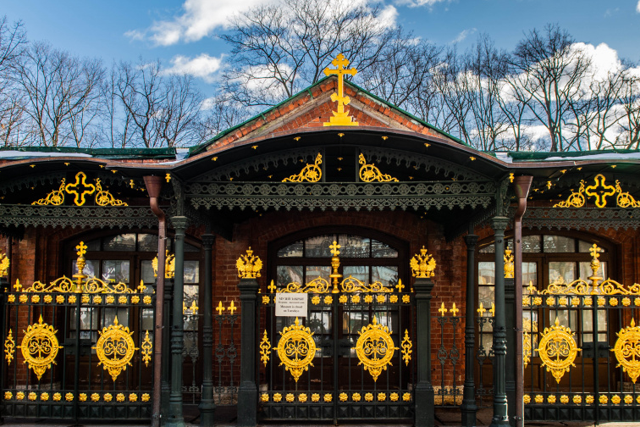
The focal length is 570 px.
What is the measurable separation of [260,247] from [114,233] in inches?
103

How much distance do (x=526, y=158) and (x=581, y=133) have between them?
20.3m

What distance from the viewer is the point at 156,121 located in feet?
105

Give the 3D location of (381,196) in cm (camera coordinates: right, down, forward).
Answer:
(72, -20, 667)

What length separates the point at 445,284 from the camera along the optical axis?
949cm

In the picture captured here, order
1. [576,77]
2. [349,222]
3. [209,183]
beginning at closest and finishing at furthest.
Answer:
1. [209,183]
2. [349,222]
3. [576,77]

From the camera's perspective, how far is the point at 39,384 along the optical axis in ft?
25.3

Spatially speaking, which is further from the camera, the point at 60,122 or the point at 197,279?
the point at 60,122

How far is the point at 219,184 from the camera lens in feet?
22.4

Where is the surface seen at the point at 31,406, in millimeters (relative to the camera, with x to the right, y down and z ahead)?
(-3814, 2553, 7552)

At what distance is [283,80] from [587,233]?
21.7 m

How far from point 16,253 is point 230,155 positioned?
546cm

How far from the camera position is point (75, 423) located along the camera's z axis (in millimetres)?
7529

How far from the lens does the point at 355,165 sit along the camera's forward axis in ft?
23.0

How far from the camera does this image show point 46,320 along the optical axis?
9823 mm

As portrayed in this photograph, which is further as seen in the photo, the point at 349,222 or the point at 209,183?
the point at 349,222

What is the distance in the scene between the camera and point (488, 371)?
31.6 ft

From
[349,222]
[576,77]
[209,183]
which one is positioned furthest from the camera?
[576,77]

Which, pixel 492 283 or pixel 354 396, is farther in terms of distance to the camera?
pixel 492 283

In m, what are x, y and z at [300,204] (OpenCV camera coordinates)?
(-0.23, -0.10, 6.76)

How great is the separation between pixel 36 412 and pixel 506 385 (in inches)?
243

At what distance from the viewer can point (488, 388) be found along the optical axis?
366 inches

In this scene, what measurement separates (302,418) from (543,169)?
14.1 feet
